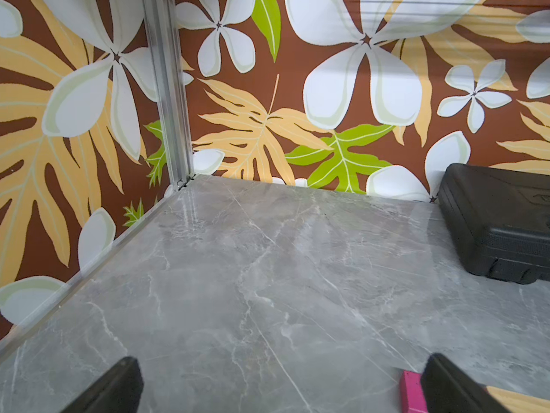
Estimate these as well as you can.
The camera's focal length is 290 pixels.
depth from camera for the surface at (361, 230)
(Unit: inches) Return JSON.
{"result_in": 15.9}
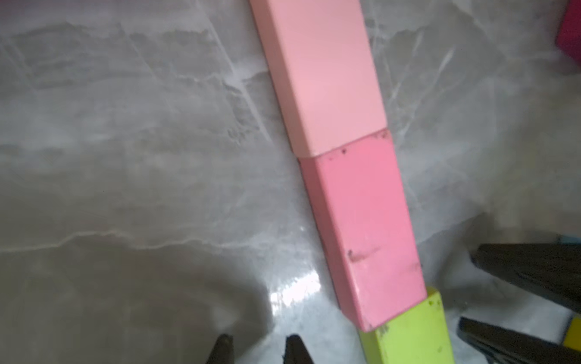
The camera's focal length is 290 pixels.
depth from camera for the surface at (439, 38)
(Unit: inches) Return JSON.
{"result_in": 4.9}
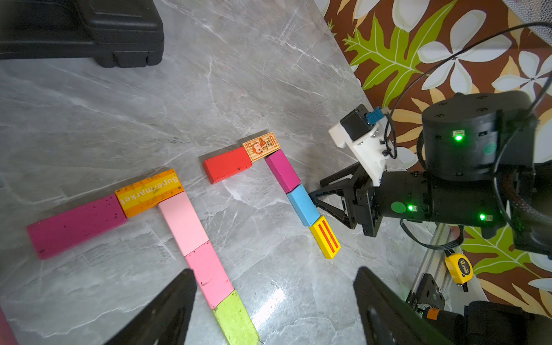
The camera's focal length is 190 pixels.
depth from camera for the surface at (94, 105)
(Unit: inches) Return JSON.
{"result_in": 8.4}
